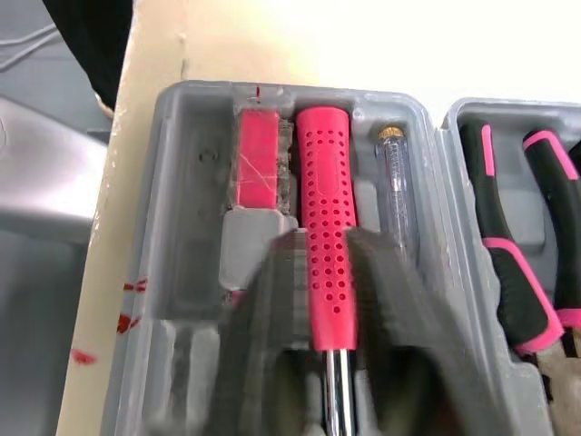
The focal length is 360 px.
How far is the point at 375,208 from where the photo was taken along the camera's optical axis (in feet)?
0.464

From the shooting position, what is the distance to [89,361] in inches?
4.99

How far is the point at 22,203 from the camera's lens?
0.252 meters

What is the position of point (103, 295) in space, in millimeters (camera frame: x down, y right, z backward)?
(30, -71, -134)

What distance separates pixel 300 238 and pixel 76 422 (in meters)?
0.104

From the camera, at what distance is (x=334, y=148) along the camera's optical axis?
142mm

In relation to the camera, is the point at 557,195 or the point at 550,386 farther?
the point at 557,195

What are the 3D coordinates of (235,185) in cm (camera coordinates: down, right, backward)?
(-1.2, -2.1, -13.6)

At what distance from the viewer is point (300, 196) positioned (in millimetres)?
141

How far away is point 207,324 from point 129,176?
0.075 meters

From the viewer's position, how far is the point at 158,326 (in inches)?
4.65

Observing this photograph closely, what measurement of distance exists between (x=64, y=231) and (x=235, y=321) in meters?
0.287

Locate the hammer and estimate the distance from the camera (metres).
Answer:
(326, 210), 0.132 metres

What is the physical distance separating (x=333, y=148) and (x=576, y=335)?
0.114m

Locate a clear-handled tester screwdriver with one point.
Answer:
[396, 181]

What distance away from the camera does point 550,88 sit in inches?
7.46

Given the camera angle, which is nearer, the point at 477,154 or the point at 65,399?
the point at 65,399

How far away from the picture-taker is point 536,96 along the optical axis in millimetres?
186
